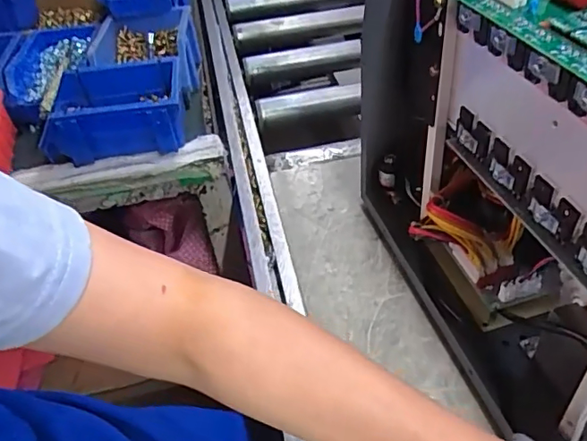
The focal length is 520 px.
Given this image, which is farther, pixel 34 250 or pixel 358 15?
pixel 358 15

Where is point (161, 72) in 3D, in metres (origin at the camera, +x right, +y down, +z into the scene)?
(-0.161, -0.181, 0.646)

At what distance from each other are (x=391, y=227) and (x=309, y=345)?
0.230 metres

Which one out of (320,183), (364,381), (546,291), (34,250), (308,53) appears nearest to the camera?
(34,250)

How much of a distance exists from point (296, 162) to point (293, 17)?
0.475 metres

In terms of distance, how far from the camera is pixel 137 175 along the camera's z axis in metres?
0.606

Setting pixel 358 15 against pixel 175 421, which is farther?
pixel 358 15

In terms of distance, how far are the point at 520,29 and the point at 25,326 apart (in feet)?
1.005

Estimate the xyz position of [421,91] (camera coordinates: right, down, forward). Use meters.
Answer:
(0.107, -0.107, 0.425)

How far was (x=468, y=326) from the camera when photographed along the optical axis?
43.4cm

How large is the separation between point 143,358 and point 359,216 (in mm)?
295

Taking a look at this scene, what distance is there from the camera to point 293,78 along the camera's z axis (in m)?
0.908

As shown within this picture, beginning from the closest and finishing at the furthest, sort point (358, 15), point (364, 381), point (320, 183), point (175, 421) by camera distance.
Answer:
point (364, 381) < point (175, 421) < point (320, 183) < point (358, 15)

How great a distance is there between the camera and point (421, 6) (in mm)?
376

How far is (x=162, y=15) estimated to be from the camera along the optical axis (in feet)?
2.521

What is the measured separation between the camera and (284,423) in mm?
312

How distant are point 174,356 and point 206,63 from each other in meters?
0.582

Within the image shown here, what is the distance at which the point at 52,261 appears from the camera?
24.8cm

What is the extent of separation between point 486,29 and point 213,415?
43.4cm

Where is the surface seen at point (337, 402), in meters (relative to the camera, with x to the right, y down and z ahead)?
(0.025, 0.101, 0.290)

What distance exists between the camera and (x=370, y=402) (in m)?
0.287

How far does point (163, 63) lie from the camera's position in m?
0.638
